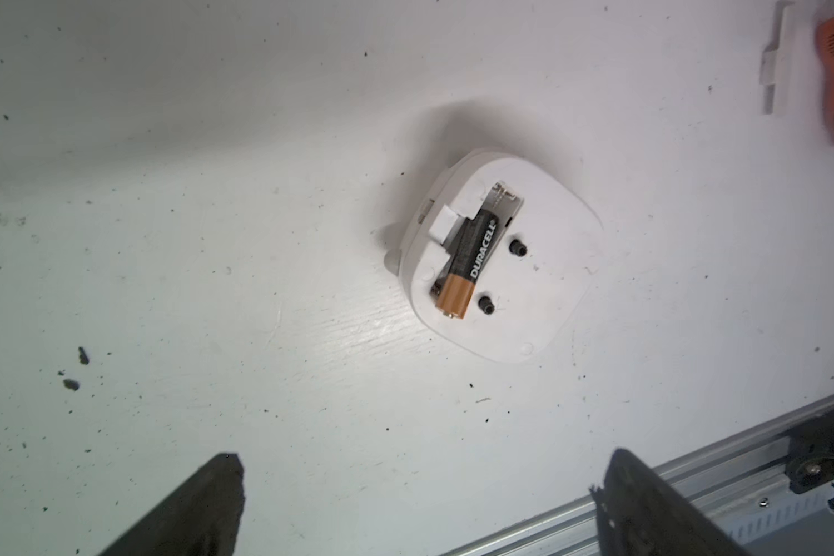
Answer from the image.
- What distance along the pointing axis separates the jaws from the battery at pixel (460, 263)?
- approximately 0.087 metres
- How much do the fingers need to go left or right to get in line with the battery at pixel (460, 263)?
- 0.016 metres right
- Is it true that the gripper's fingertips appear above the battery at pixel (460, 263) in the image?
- no
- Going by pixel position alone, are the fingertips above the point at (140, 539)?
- yes
